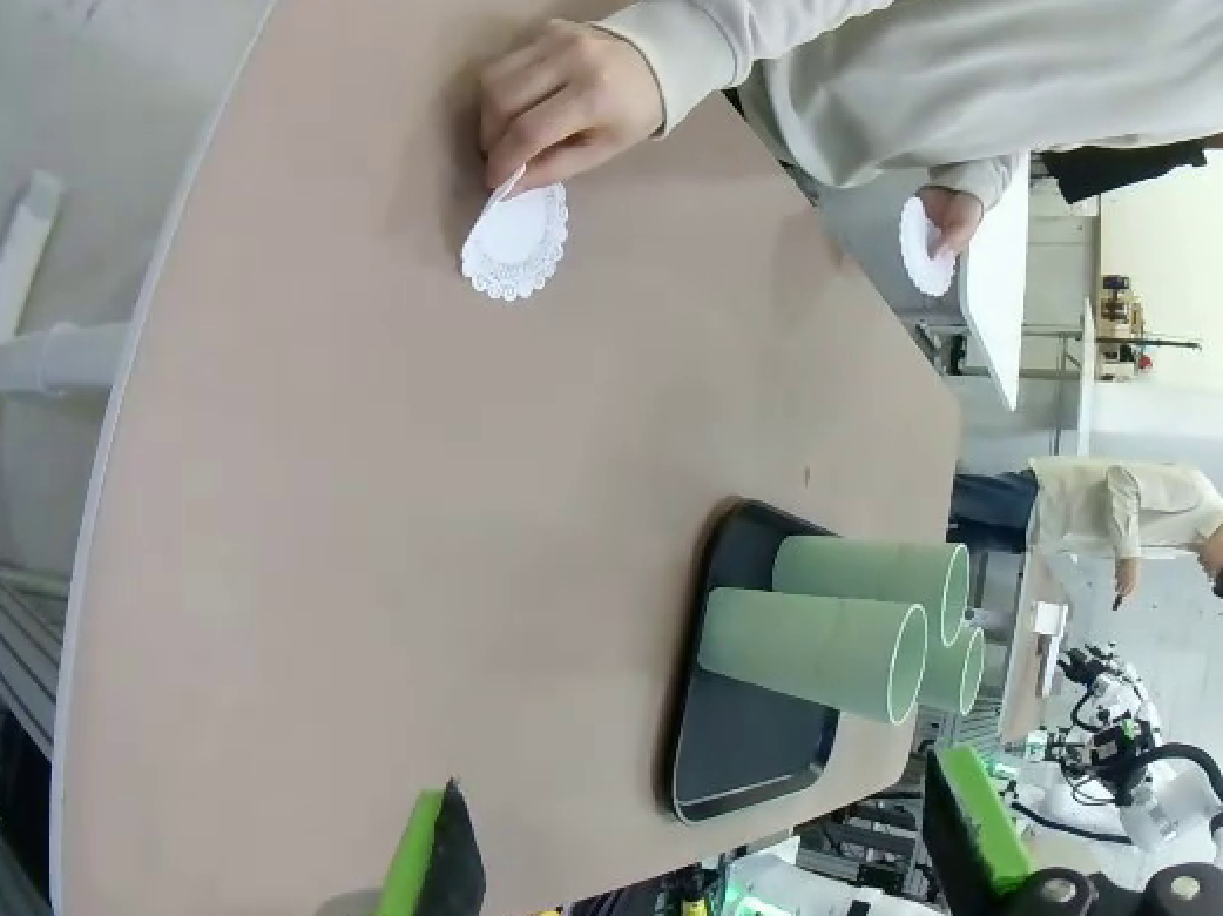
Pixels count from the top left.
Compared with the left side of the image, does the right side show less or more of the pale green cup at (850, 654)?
more
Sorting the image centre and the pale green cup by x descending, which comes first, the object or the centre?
the object
